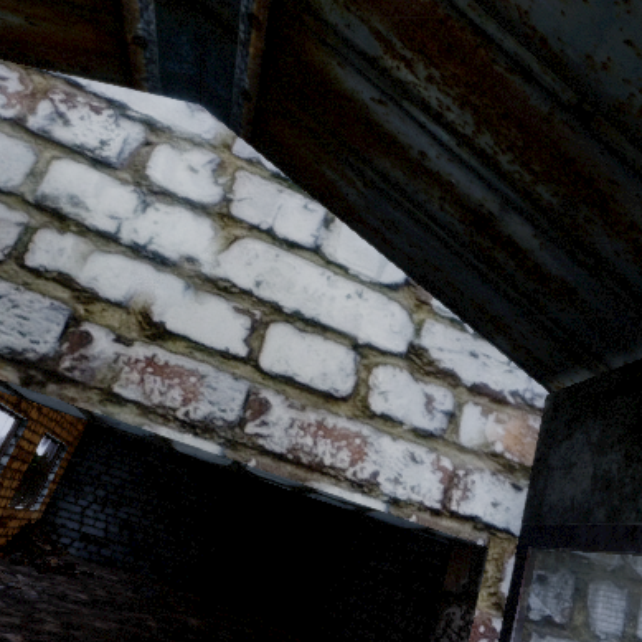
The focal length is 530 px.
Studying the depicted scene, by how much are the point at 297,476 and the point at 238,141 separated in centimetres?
132

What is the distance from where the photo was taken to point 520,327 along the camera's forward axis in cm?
196

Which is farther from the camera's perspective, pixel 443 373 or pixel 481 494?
pixel 443 373

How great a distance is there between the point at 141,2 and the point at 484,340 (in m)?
1.65

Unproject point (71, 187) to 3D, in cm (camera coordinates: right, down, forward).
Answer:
(-84, -44, 200)

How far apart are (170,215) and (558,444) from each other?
167cm

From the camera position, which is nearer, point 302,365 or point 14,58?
point 302,365

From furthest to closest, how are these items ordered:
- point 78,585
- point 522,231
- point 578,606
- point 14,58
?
point 78,585 → point 14,58 → point 578,606 → point 522,231

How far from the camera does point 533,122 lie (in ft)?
4.54

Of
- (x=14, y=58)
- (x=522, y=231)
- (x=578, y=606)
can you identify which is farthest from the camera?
(x=14, y=58)

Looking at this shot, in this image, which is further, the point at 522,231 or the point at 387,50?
the point at 522,231

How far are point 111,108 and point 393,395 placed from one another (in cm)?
148

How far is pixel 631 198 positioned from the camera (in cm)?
134

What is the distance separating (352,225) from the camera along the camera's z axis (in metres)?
2.17

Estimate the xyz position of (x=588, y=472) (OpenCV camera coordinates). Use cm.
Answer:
(91, 52, 165)

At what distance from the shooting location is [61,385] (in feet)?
5.73

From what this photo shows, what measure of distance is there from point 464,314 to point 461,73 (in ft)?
3.11

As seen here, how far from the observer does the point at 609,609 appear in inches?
72.4

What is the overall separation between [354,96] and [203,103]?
0.76m

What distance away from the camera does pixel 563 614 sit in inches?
70.7

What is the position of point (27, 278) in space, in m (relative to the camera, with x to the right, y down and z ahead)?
(-0.94, -0.12, 1.85)

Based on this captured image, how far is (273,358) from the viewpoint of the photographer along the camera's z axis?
1.93 m

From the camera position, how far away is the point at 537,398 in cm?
211
